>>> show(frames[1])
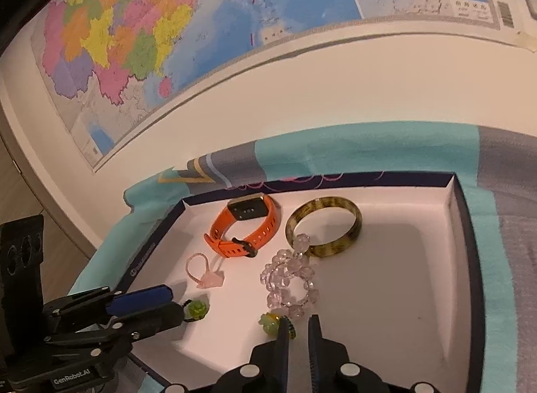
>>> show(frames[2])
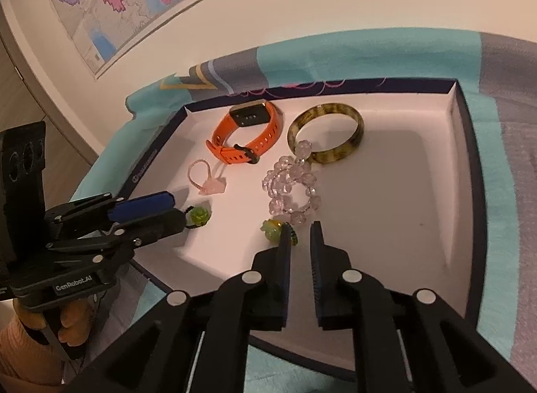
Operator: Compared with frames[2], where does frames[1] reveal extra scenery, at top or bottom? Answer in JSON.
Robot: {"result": "top"}
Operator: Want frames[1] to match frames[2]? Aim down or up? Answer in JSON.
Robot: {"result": "down"}
